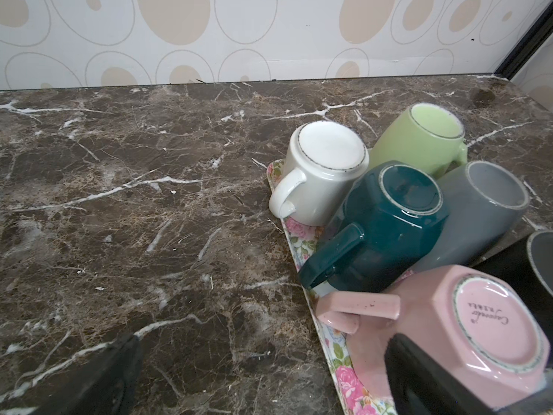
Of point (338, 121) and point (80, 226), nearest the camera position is point (80, 226).
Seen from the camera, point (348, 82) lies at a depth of 50 cm.
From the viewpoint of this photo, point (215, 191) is 31 cm away.
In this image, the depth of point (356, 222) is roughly 20 cm.
